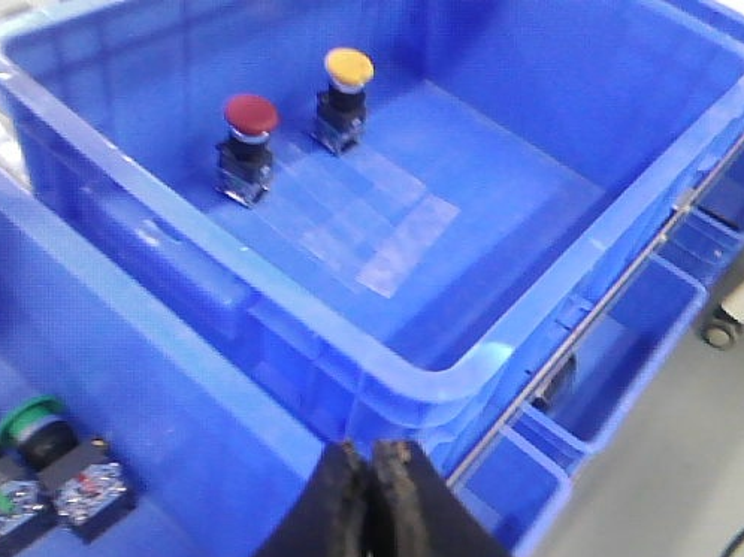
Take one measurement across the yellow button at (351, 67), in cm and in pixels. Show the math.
Real size: about 3.8 cm
Edges: (326, 67), (372, 67)
Apparent size = 372 - 326 = 46 px
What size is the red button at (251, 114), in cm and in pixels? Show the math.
Real size: about 3.7 cm
Edges: (224, 114), (277, 114)
Apparent size = 277 - 224 = 53 px
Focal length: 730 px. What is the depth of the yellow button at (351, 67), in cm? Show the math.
Depth = focal length * real size / apparent size = 730 * 3.8 / 46 = 60.3 cm
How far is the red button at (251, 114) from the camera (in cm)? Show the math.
Depth = focal length * real size / apparent size = 730 * 3.7 / 53 = 51.0 cm
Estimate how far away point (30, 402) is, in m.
0.398
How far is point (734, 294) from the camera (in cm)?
162.3
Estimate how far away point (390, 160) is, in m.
0.646
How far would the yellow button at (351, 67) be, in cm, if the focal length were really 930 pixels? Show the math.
Depth = focal length * real size / apparent size = 930 * 3.8 / 46 = 76.8 cm
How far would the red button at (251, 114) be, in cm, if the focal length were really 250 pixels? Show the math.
Depth = focal length * real size / apparent size = 250 * 3.7 / 53 = 17.5 cm
